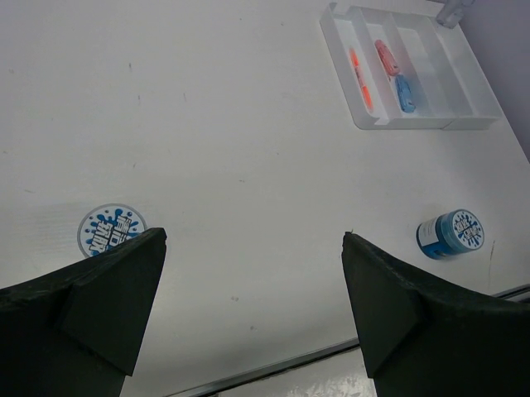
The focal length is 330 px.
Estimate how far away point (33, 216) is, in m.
0.357
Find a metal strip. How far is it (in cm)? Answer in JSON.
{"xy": [267, 371], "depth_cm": 38.0}
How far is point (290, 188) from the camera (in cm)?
47.9
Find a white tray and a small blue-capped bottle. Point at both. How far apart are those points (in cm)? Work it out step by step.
White tray: at (453, 97), depth ≈ 67.7 cm
Small blue-capped bottle: at (455, 233), depth ≈ 46.2 cm
Gap in the image plane ≈ 29.3 cm
Depth gap = 67.7 − 46.2 = 21.5 cm
Distance = √(gap in the image plane² + depth gap²) = √(29.3² + 21.5²) = 36.3 cm
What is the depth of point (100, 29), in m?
0.468
